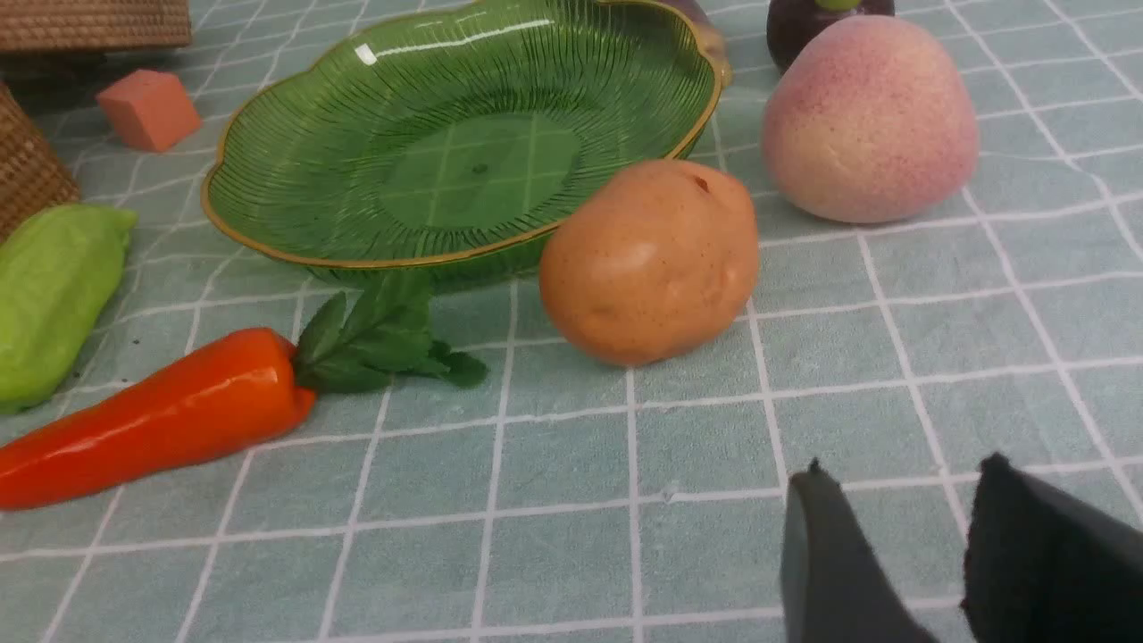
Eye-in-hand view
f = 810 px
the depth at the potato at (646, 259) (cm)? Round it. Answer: 26
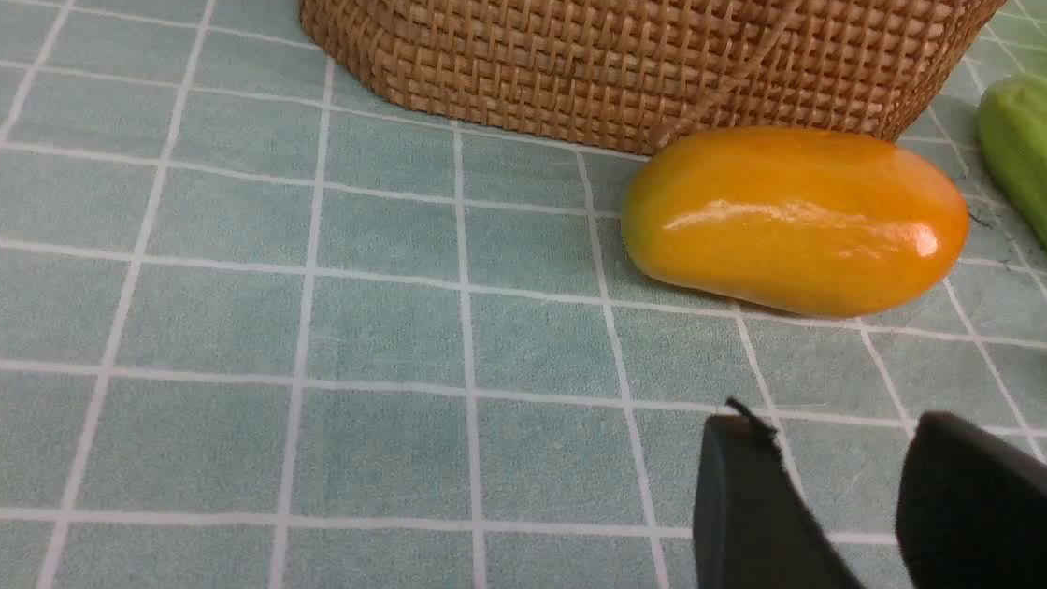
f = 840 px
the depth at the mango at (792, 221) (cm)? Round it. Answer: 26
